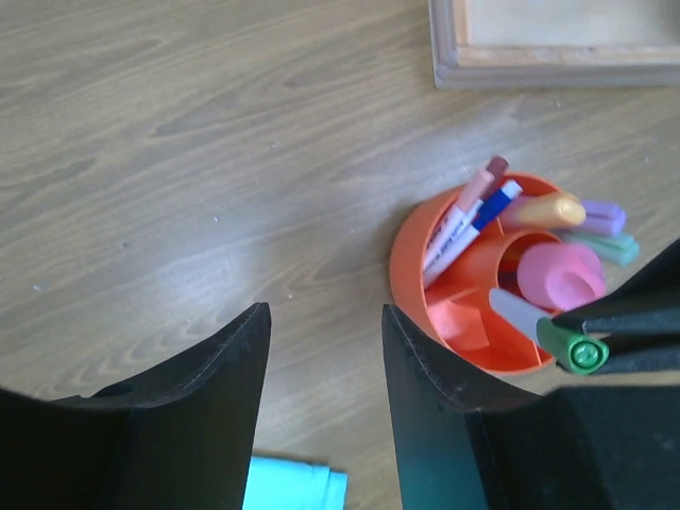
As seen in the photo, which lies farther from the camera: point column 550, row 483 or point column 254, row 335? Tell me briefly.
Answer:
point column 254, row 335
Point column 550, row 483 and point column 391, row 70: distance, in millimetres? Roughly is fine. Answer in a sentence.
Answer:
It comes to 400 mm.
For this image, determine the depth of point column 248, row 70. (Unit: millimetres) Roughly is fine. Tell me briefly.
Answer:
About 365 mm from the camera.
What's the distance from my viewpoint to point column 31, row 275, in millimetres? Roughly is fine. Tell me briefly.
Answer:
About 342 mm from the camera.
